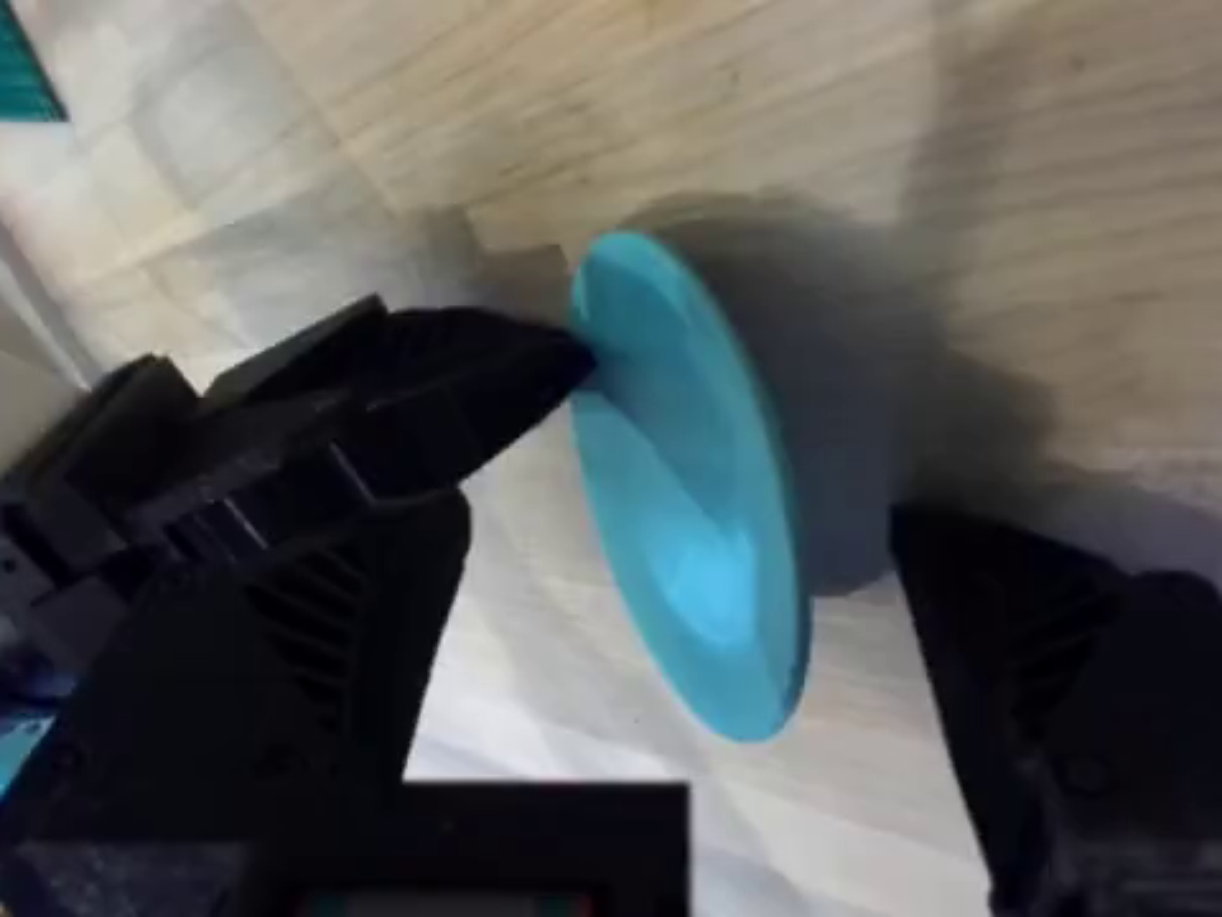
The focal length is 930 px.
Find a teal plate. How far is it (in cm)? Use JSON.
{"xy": [688, 480], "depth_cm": 22.1}
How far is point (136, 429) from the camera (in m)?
0.208
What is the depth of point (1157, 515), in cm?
16.8
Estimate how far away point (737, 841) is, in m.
0.349
